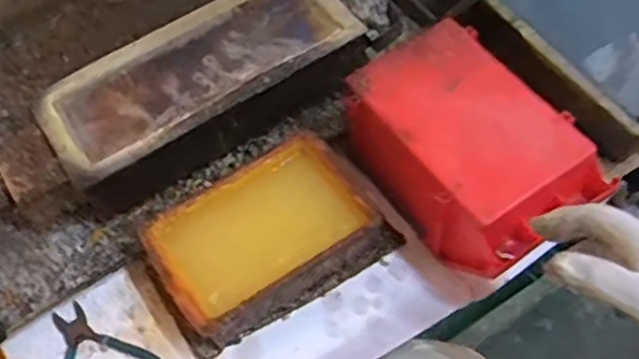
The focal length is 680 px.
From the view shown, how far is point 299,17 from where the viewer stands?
772mm

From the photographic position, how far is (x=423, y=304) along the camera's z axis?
661mm

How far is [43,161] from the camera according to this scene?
699 millimetres

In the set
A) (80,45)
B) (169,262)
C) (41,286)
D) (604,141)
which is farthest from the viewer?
(80,45)

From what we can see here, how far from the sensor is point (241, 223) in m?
0.688

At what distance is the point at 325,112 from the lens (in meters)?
0.799

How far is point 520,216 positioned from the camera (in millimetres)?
617

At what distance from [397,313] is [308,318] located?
8.7cm

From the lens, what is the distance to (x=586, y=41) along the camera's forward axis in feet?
3.960

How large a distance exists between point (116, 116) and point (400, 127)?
0.294 meters

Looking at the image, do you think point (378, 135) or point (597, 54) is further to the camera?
point (597, 54)

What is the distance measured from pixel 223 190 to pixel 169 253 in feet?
0.267

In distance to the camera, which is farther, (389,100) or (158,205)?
(158,205)

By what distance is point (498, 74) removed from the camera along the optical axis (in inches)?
25.69

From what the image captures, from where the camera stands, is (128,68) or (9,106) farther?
(9,106)

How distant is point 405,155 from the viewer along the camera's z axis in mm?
642

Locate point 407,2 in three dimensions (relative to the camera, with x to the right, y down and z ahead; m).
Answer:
(0.110, -0.221, 0.861)

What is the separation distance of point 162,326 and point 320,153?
23.2 cm

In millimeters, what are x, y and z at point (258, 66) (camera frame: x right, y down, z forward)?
(-65, -120, 730)

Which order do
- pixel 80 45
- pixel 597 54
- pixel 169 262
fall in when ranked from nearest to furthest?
pixel 169 262 → pixel 80 45 → pixel 597 54

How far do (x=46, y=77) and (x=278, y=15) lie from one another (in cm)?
31.2

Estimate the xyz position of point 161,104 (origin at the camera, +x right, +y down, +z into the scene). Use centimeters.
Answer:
(-16.4, -7.7, 71.6)

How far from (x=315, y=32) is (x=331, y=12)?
0.031m
